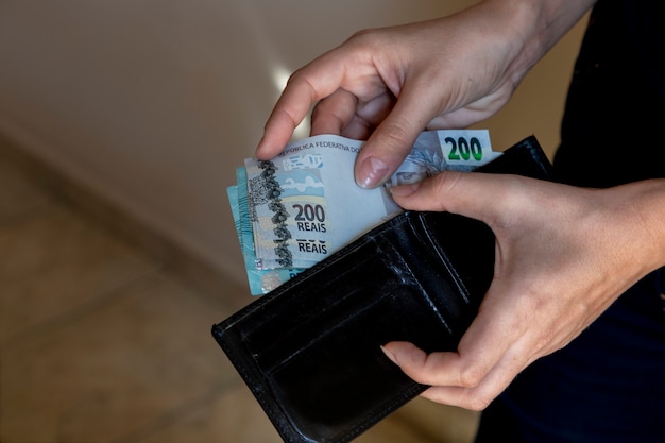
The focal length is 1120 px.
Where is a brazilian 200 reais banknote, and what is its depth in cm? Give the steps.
Location: (327, 198)
Edges: (238, 236), (487, 132)
Span in pixels = sqrt((487 - 238)^2 + (236 - 132)^2) = 270 px
True span ≈ 13.2 cm
Depth = focal length * true span / span in pixels = 1120 * 13.2 / 270 = 54.8 cm
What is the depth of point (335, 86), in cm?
55.7
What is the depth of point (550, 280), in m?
0.460
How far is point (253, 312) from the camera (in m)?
0.490
